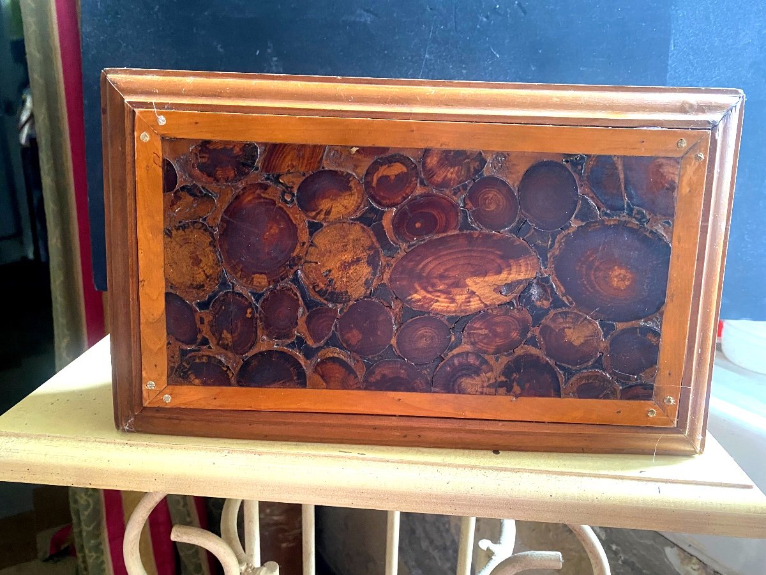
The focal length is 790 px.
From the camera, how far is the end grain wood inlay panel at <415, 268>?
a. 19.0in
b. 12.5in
a. 19.0in
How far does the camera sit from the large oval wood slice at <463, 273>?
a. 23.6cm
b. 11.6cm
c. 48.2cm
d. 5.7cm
c. 48.2cm
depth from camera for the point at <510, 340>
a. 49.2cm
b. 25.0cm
a. 49.2cm
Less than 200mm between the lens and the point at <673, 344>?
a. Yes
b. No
b. No
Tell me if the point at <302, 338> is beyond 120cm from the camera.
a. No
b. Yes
a. No
